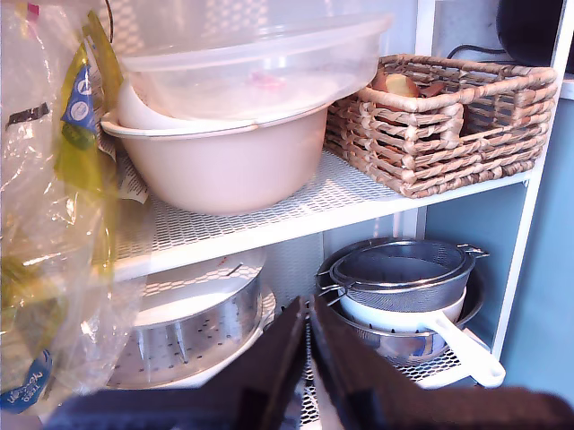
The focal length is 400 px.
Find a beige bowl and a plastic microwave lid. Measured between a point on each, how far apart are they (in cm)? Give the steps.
Beige bowl: pixel (228, 172), depth ≈ 38.5 cm
Plastic microwave lid: pixel (288, 39), depth ≈ 33.3 cm
Offset across the image ≈ 11.7 cm
Depth offset = 38.5 − 33.3 = 5.2 cm
Total distance = √(offset across the image² + depth offset²) = √(11.7² + 5.2²) = 12.8 cm
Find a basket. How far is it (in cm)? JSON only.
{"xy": [479, 132], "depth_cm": 46.7}
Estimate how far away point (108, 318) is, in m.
0.391
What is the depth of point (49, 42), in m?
0.334
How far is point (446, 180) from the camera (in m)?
0.442
